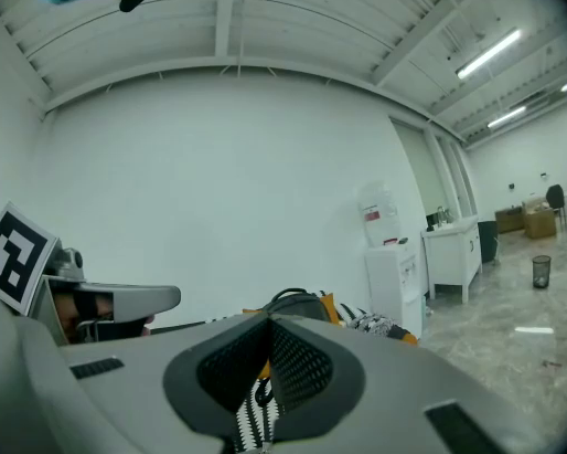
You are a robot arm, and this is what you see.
**The spot at pixel (x=372, y=154) or the spot at pixel (x=329, y=275), farther from camera? Return JSON.**
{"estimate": "spot at pixel (x=372, y=154)"}

**Depth difference? the spot at pixel (x=306, y=188) vs. the spot at pixel (x=164, y=317). [cm] Return JSON.**
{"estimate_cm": 44.7}

**Distance of the spot at pixel (x=196, y=183) relative to the spot at pixel (x=164, y=317)? [cm] Return JSON.**
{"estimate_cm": 88.6}

**Distance, the spot at pixel (x=150, y=301) to the spot at pixel (x=306, y=188)? [cm] Return JSON.**
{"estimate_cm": 121.3}

